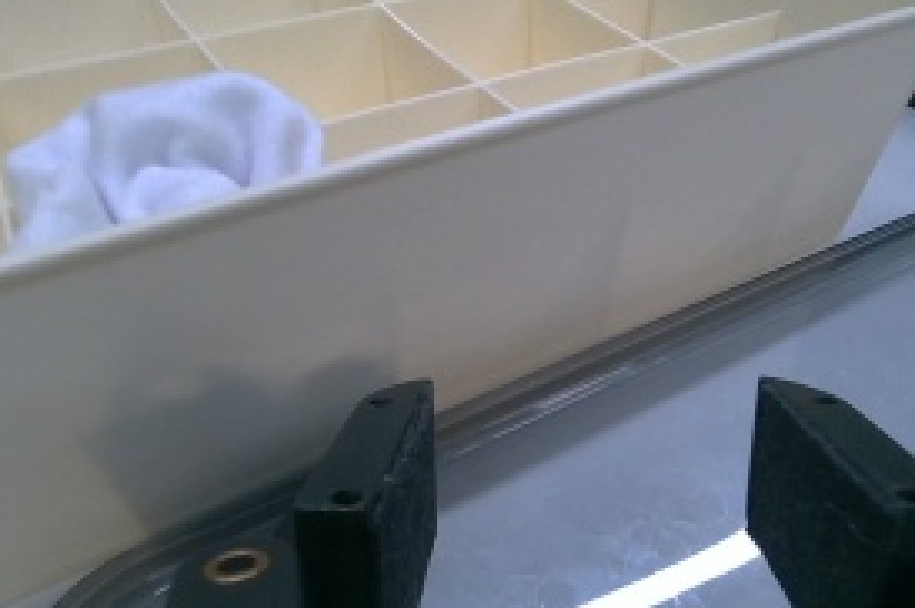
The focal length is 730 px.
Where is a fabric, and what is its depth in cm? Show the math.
Position in the image: (168, 145)
Edges: (12, 187), (302, 107)
Size in the image = sqrt((302 - 12)**2 + (187 - 107)**2) = 301 px
True size ~ 5.8 cm
Distance = focal length * true size / size in the image = 730 * 5.8 / 301 = 14.1 cm
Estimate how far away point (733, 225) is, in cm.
18.8
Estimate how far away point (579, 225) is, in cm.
15.3
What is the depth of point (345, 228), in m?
0.120
